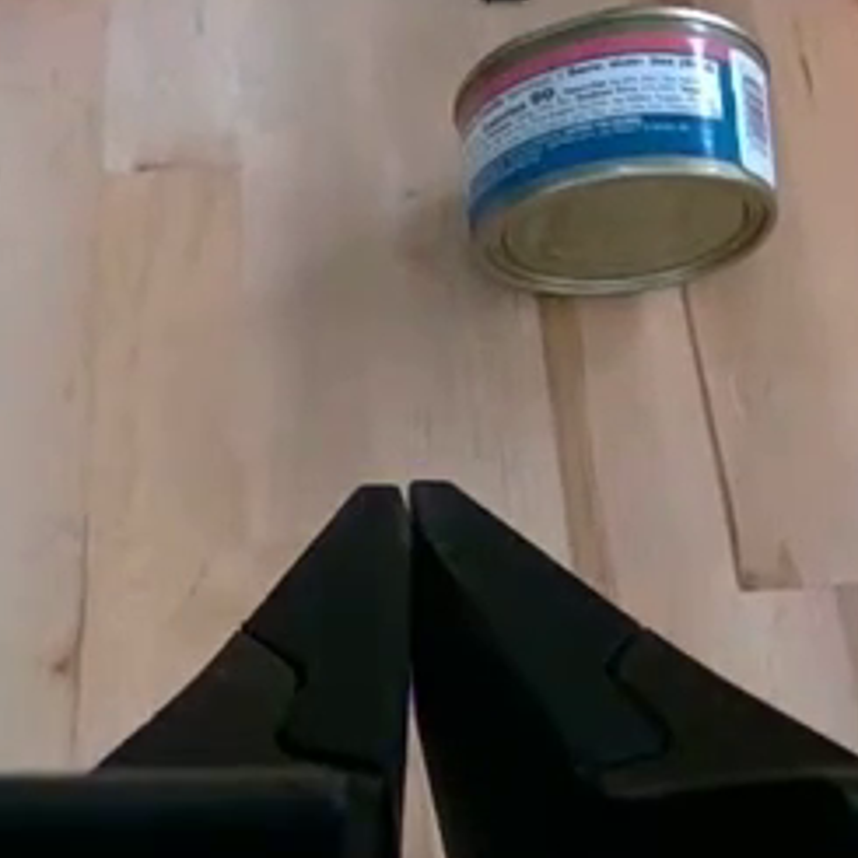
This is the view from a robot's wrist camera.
(1) Is it false that the can located at [614, 110] sits left of the photo's centre?
A: no
B: yes
Solution: B: yes
(2) With x increasing rightward, is the step dx from the can located at [614, 110] to the image centre positive?
A: no
B: yes
Solution: A: no
